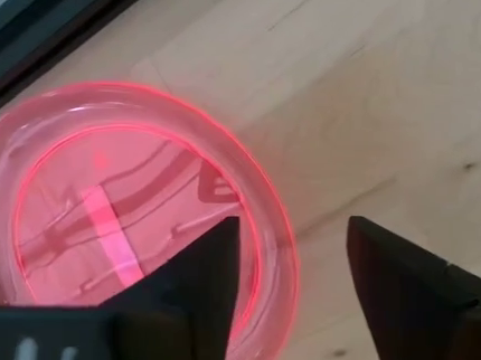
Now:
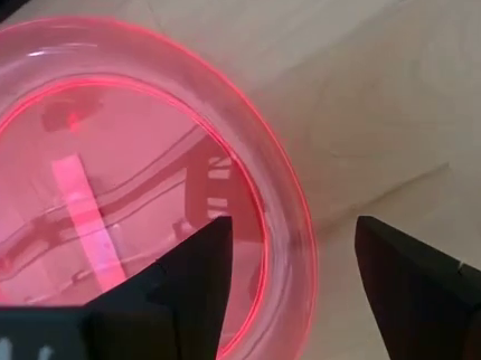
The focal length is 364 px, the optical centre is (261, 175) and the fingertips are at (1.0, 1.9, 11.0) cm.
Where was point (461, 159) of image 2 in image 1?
[403, 173]
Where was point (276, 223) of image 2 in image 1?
[264, 229]
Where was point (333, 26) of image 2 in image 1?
[301, 77]
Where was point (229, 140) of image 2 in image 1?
[222, 167]
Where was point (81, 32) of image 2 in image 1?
[100, 93]
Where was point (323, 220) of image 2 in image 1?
[300, 226]
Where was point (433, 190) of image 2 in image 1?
[383, 199]
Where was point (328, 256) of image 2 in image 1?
[306, 254]
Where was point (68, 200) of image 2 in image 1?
[92, 215]
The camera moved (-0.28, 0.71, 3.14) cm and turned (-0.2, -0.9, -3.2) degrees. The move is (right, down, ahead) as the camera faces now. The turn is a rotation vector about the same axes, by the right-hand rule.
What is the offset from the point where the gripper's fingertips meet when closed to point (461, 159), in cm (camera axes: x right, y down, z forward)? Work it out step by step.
Match in image 1: (403, 173)
Lens distortion: small
Without the rotation = (403, 173) rotated by (0.2, 0.9, 3.2) degrees = (410, 180)
Shift in x = 410 - 461 = -51 px
Pixels from centre = 410 - 261 = 149 px
Depth = (focal length × move right - pixels from centre × move ahead) / shift = (364 × (-0.28) - 149 × 3.14) / (-51) = (-101.92 - 467.86) / (-51) = -569.78 / (-51) = 11.2 cm
Right of the camera = (x - centre x) × depth / focal length = (461 - 261) × 11.2 / 364 = 6.2 cm
Down from the camera = (y - centre y) × depth / focal length = (159 - 175) × 11.2 / 364 = -0.5 cm
From the fingertips = (right, down, depth) - fingertips = (6.2, -0.5, 11.2) - (1.0, 1.9, 11.0) = (5.2, -2.4, 0.2) cm
Between the fingers? no
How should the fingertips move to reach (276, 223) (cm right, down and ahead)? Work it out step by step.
Match in image 1: (264, 229)
Lens distortion: small
Without the rotation = (264, 229) rotated by (0.2, 0.9, 3.2) degrees = (267, 228)
Shift in x = 267 - 276 = -9 px, too small to triangulate
Estimated depth ≈ 12.1 cm
Right of the camera = (x - centre x) × depth / focal length = (276 - 261) × 12.1 / 364 = 0.5 cm
Down from the camera = (y - centre y) × depth / focal length = (223 - 175) × 12.1 / 364 = 1.6 cm
From the fingertips = (right, down, depth) - fingertips = (0.5, 1.6, 12.1) - (1.0, 1.9, 11.0) = (-0.5, -0.3, 1.1) cm
Between the fingers? maybe
